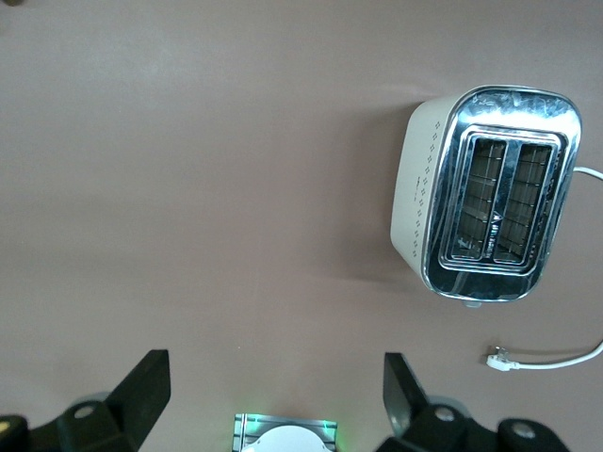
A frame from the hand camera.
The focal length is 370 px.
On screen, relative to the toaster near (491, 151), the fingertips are lower.
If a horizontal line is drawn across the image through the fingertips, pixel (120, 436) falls below it.
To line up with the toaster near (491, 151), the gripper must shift right.
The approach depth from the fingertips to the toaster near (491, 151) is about 26.7 centimeters.
